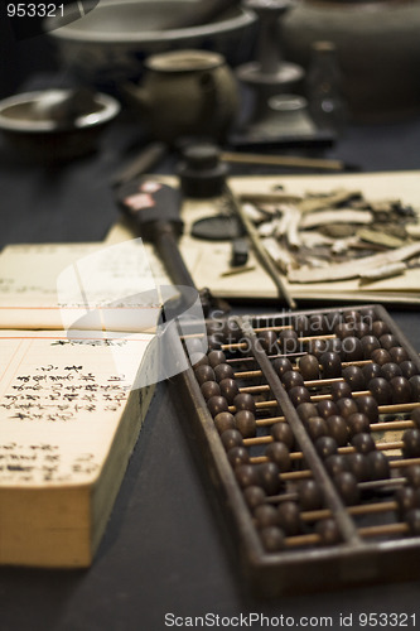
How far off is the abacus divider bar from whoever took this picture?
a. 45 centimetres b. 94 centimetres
b
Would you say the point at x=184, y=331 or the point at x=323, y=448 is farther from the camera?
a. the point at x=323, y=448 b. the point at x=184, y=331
b
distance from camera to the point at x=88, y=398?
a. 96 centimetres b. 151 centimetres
a
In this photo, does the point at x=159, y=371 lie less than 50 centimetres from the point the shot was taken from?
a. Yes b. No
b
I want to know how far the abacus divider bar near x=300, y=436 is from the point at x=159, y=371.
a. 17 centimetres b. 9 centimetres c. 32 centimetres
a
